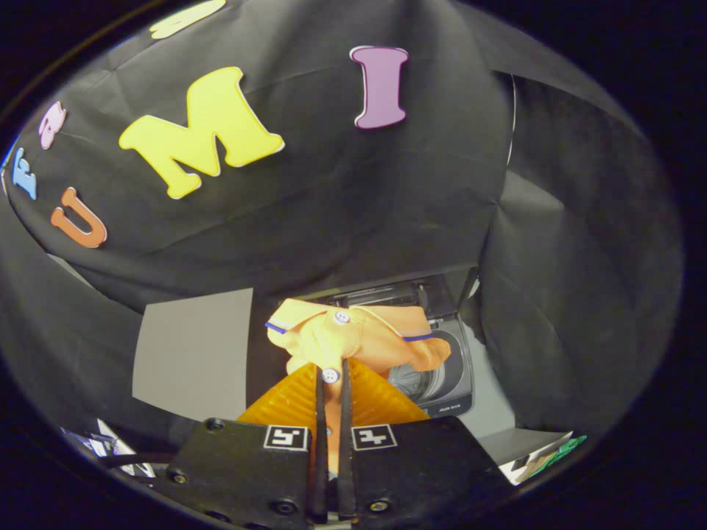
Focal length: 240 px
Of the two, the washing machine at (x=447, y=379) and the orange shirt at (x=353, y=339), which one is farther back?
washing machine
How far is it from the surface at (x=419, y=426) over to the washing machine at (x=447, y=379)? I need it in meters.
0.486
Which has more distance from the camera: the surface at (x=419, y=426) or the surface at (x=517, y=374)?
surface at (x=517, y=374)
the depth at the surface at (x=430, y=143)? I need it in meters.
0.555
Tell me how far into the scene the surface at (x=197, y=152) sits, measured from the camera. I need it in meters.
0.399
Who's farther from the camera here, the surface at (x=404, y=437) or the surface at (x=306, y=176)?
surface at (x=306, y=176)
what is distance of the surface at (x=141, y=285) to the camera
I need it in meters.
0.762
